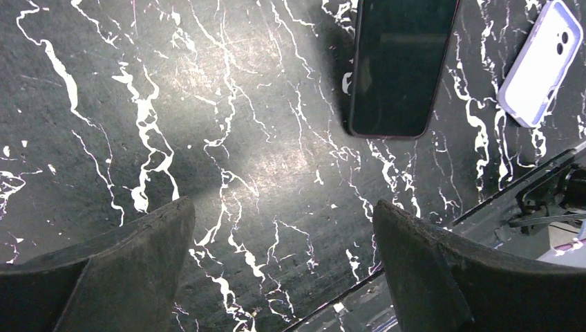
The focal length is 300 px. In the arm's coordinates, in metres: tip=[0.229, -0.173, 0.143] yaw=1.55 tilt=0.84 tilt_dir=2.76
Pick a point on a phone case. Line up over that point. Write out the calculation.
Phone case: pixel (528, 91)
Spot straight below the gripper: (233, 174)
Gap right in the picture ~ 0.374 m
Gap up in the picture ~ 0.093 m
Picture right, in the arm's axes = (cos(yaw), sin(yaw)) = (cos(1.55), sin(1.55)) = (0.021, 1.000)
Picture up, in the arm's axes = (-sin(yaw), cos(yaw)) = (-1.000, 0.021)
Move = gap right * picture right + gap up * picture up = 0.374 * (0.021, 1.000) + 0.093 * (-1.000, 0.021) = (-0.085, 0.376) m
Goal = tip + move = (0.229, -0.173) + (-0.085, 0.376) = (0.144, 0.203) m
Distance to move = sqrt((-0.085)**2 + 0.376**2) = 0.385 m
Lined up before moving (within 0.02 m)? 0.385 >= 0.02, so no
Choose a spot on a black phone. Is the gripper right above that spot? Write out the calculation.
Black phone: pixel (403, 28)
Spot straight below the gripper: (233, 174)
Gap right in the picture ~ 0.121 m
Gap up in the picture ~ 0.119 m
Picture right, in the arm's axes = (cos(yaw), sin(yaw)) = (cos(1.55), sin(1.55)) = (0.021, 1.000)
Picture up, in the arm's axes = (-sin(yaw), cos(yaw)) = (-1.000, 0.021)
Move = gap right * picture right + gap up * picture up = 0.121 * (0.021, 1.000) + 0.119 * (-1.000, 0.021) = (-0.116, 0.123) m
Goal = tip + move = (0.229, -0.173) + (-0.116, 0.123) = (0.113, -0.050) m
Distance to move = sqrt((-0.116)**2 + 0.123**2) = 0.169 m
Lined up (within 0.02 m)? 0.169 >= 0.02, so no
